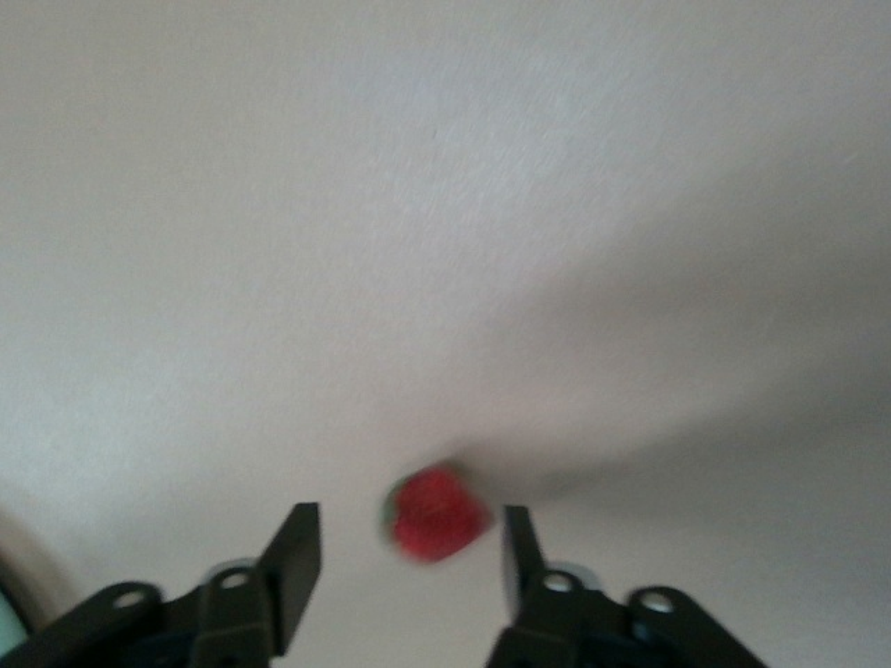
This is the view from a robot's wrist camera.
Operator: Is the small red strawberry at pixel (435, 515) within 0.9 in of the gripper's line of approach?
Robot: Yes.
